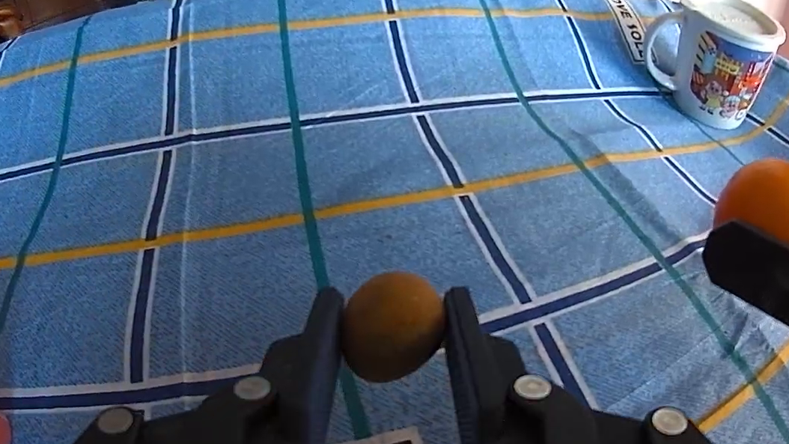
If a fog effect that thickens with distance were added to this image, which of the small brown round fruit at pixel (393,326) or the cartoon-printed white mug would look more washed out?
=> the cartoon-printed white mug
Which way should the mandarin at pixel (769,204) slide to get farther from the centre of the photo, right or left?
=> right
Pushing the cartoon-printed white mug over toward the small brown round fruit at pixel (393,326): right or left, camera view?
=> left
Would the cartoon-printed white mug need a longer hook than the mandarin at pixel (769,204) to pull it in to the camera?
=> yes
If this photo were flipped upside down, would the small brown round fruit at pixel (393,326) appear below the cartoon-printed white mug?
=> no
If the robot must push one through a tight opening, which is the riskier choice, the small brown round fruit at pixel (393,326) or the cartoon-printed white mug?
=> the cartoon-printed white mug
